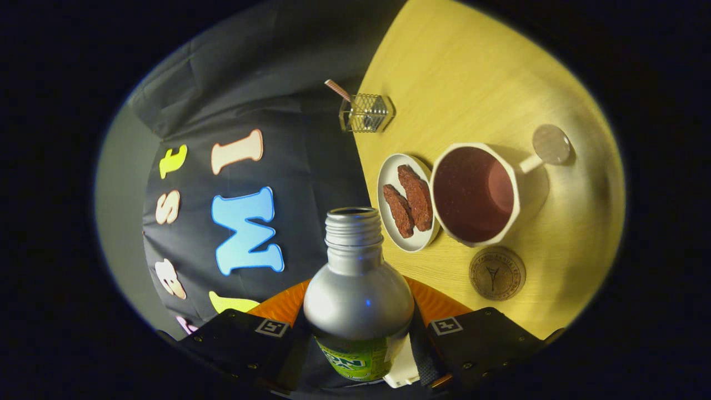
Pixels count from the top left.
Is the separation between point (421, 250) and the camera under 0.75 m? Yes.
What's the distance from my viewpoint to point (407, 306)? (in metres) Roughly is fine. That's 0.09 m.
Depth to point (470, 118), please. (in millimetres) About 177 mm.
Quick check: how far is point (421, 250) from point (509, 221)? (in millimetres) Approximately 257 mm.
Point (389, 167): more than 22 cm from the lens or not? Yes.
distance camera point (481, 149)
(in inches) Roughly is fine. It's about 4 in away.
